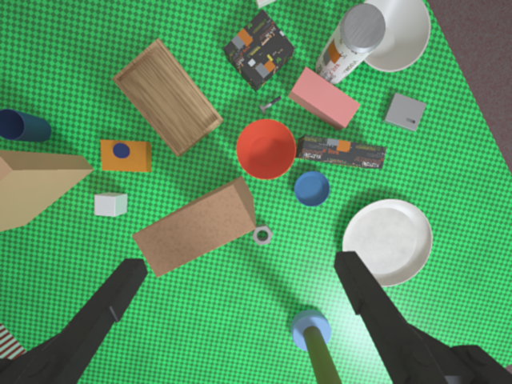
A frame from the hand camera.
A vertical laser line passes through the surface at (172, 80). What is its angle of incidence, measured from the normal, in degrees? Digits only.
0

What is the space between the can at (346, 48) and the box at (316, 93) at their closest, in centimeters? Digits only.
1.1

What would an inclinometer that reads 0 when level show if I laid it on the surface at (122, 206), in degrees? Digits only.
90

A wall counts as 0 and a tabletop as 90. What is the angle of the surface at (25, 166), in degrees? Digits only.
0

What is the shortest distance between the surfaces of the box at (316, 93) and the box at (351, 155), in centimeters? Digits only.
2.8

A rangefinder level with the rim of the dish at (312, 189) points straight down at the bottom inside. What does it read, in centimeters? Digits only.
1.5

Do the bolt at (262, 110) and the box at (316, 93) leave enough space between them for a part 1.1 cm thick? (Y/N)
Y.

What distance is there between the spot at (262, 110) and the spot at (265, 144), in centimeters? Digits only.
6.4

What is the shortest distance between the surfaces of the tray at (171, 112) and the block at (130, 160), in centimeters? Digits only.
2.7

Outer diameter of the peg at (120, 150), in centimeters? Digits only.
3.0

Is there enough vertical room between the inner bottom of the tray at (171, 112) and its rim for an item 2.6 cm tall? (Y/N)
N.

